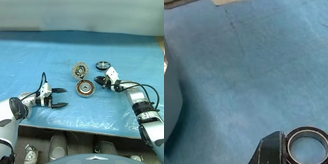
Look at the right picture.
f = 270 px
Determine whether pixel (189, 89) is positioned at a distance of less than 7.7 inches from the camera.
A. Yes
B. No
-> A. Yes
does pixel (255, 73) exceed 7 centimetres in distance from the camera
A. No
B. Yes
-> B. Yes
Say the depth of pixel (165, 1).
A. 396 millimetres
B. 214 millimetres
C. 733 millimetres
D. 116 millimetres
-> D. 116 millimetres
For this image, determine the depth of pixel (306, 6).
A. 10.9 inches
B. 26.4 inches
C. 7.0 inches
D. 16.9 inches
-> C. 7.0 inches
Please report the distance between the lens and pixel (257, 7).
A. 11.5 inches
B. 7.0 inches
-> B. 7.0 inches
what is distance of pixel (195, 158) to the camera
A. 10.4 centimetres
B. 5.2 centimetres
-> A. 10.4 centimetres
